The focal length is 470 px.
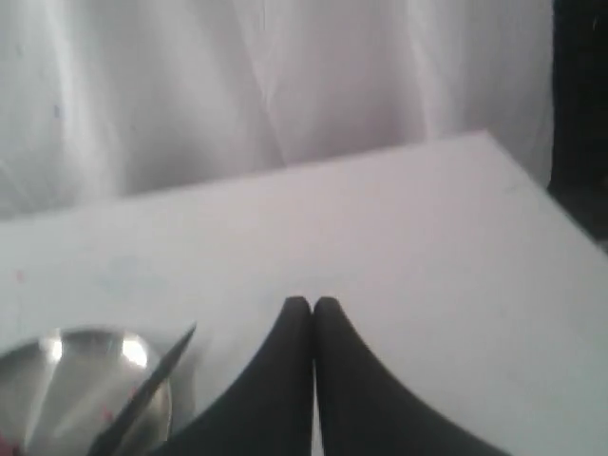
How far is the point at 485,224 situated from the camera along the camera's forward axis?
1.735 feet

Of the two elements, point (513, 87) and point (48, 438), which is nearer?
point (48, 438)

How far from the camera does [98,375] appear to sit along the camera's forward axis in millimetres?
431

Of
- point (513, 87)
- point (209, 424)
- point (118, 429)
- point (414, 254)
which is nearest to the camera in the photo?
point (209, 424)

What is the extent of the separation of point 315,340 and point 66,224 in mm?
650

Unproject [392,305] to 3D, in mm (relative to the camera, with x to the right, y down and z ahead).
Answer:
(87, 96, 455)

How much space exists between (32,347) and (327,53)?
1.593 ft

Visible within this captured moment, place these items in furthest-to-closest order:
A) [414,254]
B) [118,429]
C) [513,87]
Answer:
[513,87], [414,254], [118,429]

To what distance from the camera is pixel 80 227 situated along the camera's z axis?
64.6 cm

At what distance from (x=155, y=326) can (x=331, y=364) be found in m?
0.439

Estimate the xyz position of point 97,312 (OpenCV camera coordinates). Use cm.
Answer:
(-22.1, 11.4, 50.7)

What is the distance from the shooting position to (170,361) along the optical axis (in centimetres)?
43.3

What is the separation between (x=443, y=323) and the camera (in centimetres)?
42.9

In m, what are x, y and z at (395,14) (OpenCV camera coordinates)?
(0.120, -0.249, 0.612)

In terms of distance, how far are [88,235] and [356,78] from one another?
0.424 m

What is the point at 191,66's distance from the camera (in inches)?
24.81

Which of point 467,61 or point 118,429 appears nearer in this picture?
point 118,429

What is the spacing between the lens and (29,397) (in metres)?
0.418

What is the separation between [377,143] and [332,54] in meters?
0.160

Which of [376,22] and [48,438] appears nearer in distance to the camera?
[48,438]

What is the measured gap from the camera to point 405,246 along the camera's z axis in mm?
518

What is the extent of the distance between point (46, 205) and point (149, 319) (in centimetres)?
35.6

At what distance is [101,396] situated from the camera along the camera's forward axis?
0.414 meters
